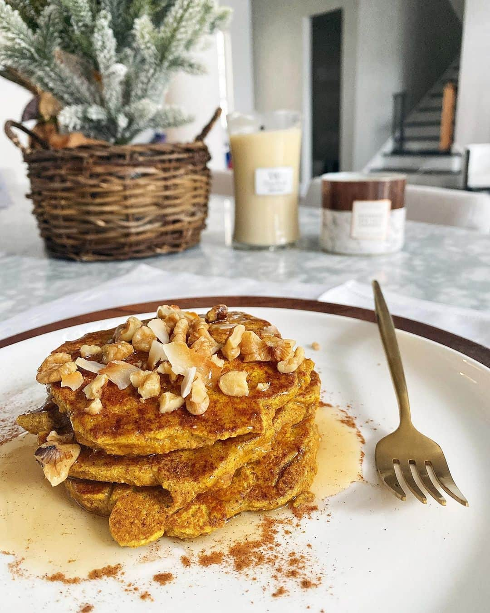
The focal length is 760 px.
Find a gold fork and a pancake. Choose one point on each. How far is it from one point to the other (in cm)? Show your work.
Gold fork: pixel (405, 433), depth ≈ 40.2 cm
Pancake: pixel (178, 424), depth ≈ 35.6 cm
Offset across the image ≈ 11.7 cm
Depth offset = 40.2 - 35.6 = 4.6 cm
Total distance = sqrt(offset across the image^2 + depth offset^2) = sqrt(11.7^2 + 4.6^2) = 12.6 cm
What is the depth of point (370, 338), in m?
0.503
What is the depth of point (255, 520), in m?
0.364
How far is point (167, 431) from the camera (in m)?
0.354
